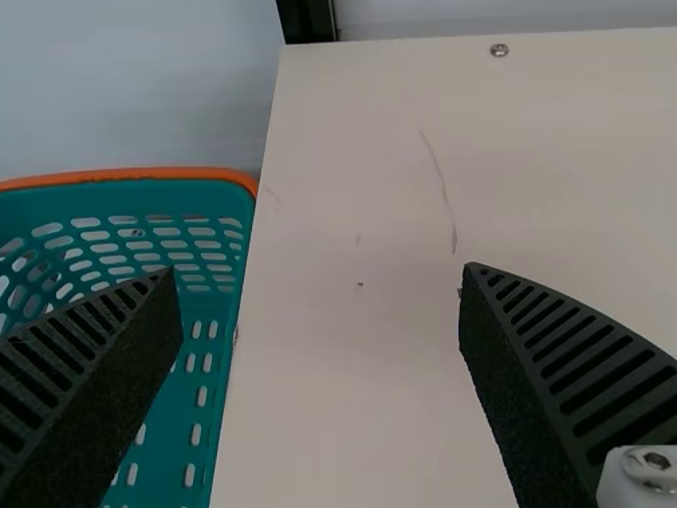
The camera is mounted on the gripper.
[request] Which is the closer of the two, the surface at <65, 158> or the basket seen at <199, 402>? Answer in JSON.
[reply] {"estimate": "basket seen at <199, 402>"}
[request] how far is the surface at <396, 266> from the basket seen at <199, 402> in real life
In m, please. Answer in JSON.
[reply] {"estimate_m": 0.296}
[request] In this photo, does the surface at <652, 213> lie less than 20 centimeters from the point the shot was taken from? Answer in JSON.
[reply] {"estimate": false}
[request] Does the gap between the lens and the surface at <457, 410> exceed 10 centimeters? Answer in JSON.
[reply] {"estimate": true}
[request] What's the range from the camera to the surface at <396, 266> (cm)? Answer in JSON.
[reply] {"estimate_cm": 31.0}
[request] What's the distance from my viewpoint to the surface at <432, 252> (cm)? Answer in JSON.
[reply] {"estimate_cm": 31.2}
